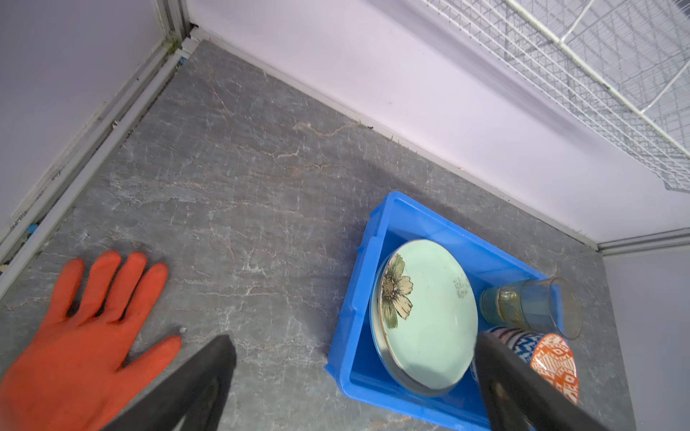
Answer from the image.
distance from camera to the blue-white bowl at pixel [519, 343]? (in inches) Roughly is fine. 13 in.
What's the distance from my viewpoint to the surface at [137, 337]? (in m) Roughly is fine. I'd say 0.27 m.
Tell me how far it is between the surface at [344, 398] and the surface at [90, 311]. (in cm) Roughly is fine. Around 31 cm, point to point.
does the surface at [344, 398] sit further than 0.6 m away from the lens no
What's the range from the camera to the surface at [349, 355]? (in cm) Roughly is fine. About 26 cm.
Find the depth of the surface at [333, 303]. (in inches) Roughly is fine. Estimated at 15 in.
